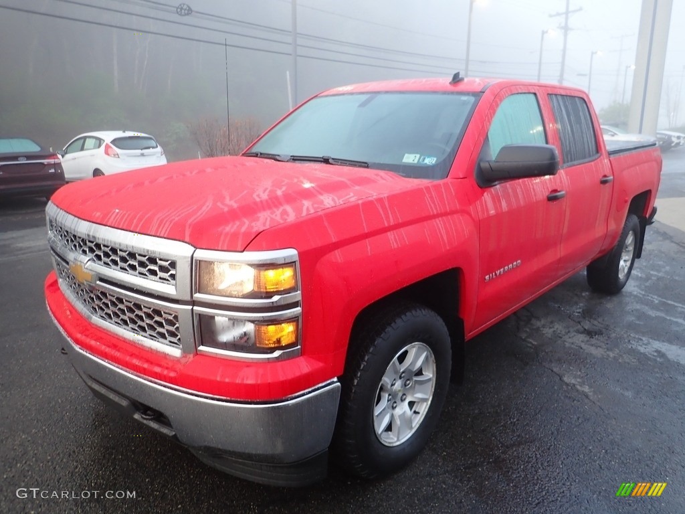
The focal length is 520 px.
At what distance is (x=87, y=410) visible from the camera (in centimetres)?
300

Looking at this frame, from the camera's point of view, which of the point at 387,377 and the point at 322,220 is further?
the point at 387,377

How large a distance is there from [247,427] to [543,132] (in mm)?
2770

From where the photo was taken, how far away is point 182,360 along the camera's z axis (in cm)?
190

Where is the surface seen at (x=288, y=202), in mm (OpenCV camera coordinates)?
(-215, -217, 2074)

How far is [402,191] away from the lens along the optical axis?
2.33 m

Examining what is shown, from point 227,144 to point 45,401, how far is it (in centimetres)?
1263

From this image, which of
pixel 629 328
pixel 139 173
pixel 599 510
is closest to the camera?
pixel 599 510

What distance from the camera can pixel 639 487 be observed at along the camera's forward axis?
8.03ft

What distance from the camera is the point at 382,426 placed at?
2342mm

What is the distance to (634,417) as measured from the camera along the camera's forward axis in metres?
3.03

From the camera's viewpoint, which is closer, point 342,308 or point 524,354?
point 342,308

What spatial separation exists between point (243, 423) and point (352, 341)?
0.57 metres

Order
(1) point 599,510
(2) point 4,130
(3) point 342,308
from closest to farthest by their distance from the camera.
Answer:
1. (3) point 342,308
2. (1) point 599,510
3. (2) point 4,130

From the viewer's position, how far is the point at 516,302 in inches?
129

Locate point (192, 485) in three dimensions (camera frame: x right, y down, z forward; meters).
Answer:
(-0.69, 1.05, 2.40)

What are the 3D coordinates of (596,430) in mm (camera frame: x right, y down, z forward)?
(1414, 963, 2898)

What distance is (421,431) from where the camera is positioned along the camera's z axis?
8.44 feet

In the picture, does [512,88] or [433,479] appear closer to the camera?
[433,479]

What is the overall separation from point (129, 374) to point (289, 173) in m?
1.23

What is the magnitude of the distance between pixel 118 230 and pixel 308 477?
1.20m

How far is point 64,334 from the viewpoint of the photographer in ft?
7.73

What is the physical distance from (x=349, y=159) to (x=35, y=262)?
4.88 m
